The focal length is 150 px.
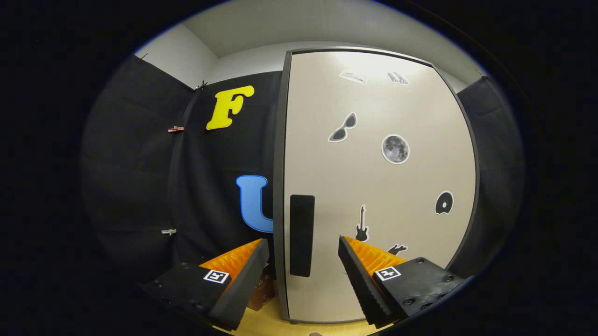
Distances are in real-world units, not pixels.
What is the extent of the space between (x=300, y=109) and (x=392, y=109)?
0.143 meters

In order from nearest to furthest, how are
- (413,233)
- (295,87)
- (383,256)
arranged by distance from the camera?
(383,256) < (413,233) < (295,87)

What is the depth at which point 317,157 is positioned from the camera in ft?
0.664

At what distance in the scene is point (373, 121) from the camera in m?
0.189

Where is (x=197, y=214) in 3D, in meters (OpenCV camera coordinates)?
(-0.531, 0.236, 0.614)

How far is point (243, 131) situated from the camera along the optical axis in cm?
66.3

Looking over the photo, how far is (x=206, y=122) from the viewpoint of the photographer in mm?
685

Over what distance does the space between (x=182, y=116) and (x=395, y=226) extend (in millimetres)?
1124

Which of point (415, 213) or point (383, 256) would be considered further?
point (415, 213)

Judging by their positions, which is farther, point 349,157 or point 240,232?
point 240,232

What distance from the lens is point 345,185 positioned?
0.192 meters

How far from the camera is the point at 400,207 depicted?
17.3 centimetres

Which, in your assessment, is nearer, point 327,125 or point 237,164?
point 327,125

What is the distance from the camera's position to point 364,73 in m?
0.196

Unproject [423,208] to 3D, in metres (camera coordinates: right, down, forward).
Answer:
(0.173, 0.056, 0.163)

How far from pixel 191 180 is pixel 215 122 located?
377 millimetres

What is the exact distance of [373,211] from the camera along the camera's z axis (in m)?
0.181

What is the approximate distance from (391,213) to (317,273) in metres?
0.150

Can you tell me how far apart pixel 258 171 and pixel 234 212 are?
0.795ft

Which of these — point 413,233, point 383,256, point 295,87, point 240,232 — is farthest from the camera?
point 240,232

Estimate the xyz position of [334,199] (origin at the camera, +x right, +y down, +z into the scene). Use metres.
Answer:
(0.041, 0.037, 0.194)

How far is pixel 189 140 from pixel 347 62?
2.799 ft

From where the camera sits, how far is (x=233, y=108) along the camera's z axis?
26.87 inches
